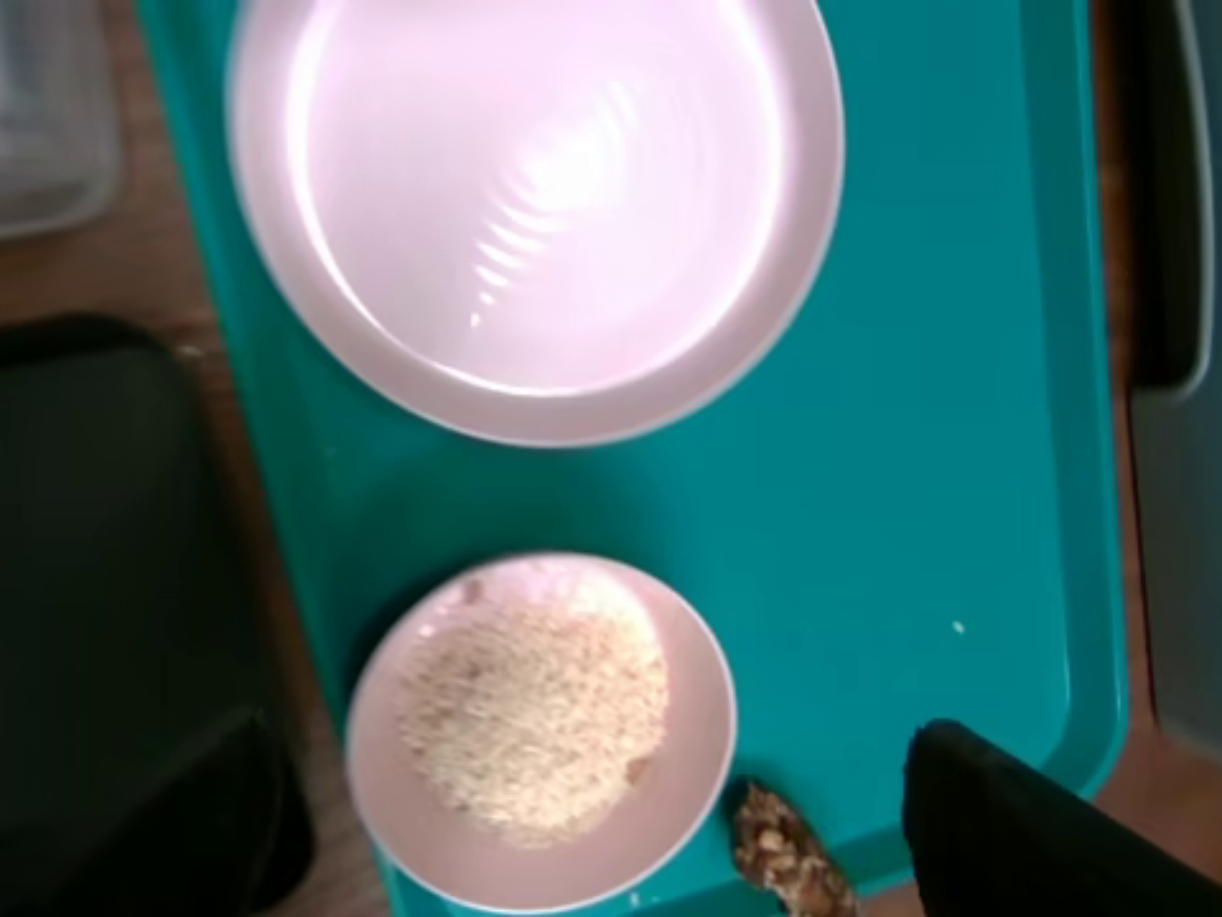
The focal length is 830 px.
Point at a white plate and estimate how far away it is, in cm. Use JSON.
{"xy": [538, 169], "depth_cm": 26.7}
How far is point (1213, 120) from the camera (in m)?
0.28
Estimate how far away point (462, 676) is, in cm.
28.1
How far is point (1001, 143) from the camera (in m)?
0.30
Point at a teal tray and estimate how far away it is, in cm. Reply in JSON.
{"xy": [874, 513], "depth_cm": 31.6}
